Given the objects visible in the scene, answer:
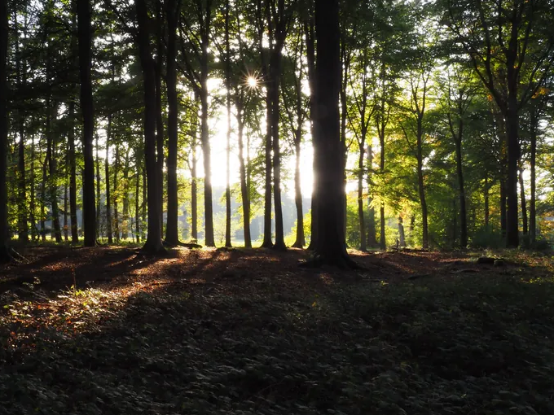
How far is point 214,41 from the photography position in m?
22.2

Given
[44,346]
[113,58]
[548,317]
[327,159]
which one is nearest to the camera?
[44,346]

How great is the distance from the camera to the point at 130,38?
63.5 ft

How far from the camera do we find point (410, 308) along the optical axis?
24.2ft

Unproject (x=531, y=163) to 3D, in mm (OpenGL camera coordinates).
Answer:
(16721, 2859, -28065)

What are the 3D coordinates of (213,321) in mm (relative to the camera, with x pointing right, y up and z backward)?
(-990, -1782, -6610)

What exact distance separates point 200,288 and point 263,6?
16.8m

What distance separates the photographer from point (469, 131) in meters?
29.6

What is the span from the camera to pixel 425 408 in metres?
4.13

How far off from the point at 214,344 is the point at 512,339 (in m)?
4.07

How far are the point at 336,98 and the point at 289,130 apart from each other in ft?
46.5

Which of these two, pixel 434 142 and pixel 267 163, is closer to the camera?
pixel 267 163

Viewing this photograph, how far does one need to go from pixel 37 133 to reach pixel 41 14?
1141 cm

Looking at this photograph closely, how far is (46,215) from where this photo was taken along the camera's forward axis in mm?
19216

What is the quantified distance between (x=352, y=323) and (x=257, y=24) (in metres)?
18.0

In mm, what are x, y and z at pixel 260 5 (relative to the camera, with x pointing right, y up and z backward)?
(-780, 9434, -19800)

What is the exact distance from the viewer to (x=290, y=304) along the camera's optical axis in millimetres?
7709

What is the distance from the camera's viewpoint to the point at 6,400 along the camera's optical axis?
3452 mm

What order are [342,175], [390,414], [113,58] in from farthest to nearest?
[342,175] > [113,58] > [390,414]

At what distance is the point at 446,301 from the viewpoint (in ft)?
25.3

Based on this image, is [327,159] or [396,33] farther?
[396,33]

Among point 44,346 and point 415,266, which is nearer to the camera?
point 44,346

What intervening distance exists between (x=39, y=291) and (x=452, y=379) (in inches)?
289
